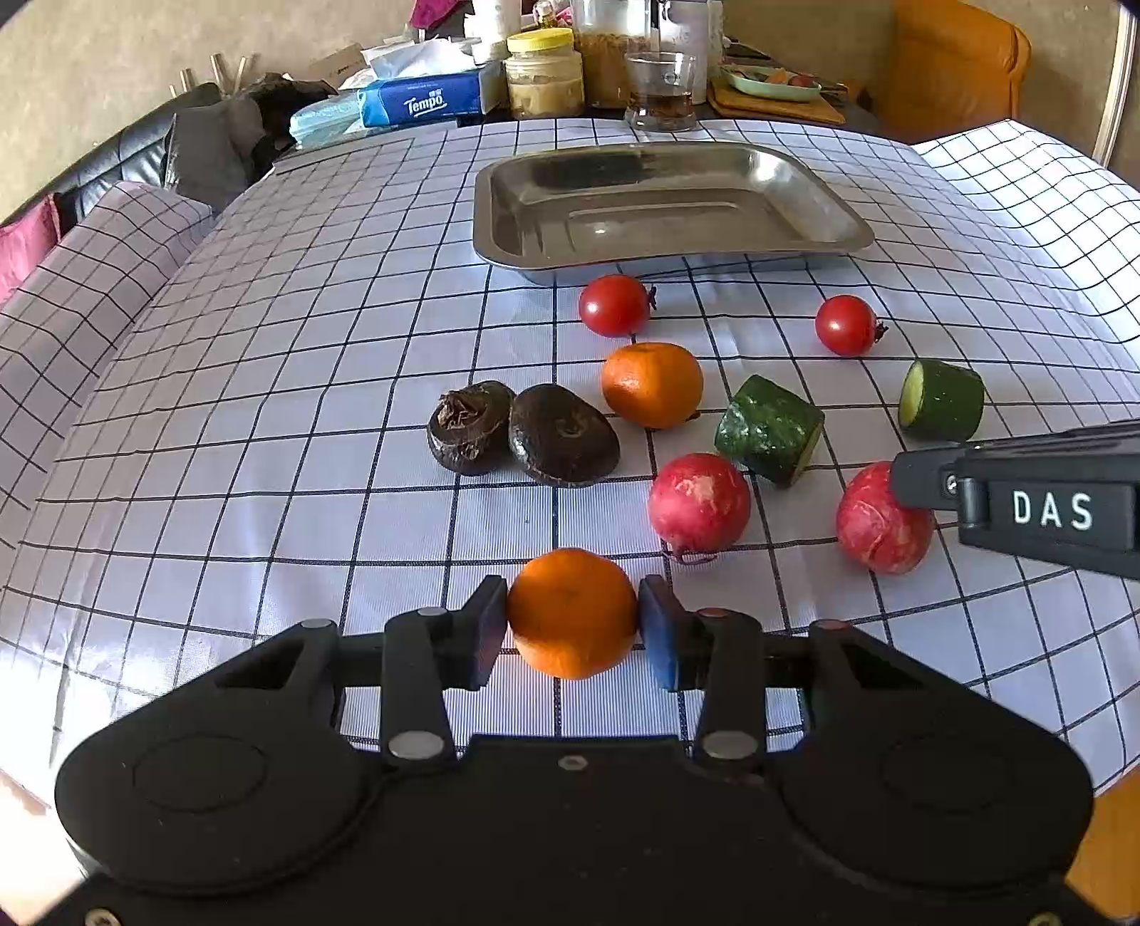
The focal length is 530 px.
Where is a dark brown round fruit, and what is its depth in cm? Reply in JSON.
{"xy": [563, 441], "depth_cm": 19.9}
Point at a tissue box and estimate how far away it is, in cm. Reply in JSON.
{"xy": [401, 101], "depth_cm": 50.2}
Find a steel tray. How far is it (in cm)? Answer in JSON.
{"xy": [607, 204], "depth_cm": 37.0}
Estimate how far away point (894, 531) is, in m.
0.159
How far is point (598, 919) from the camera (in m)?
0.035
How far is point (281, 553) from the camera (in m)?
0.204
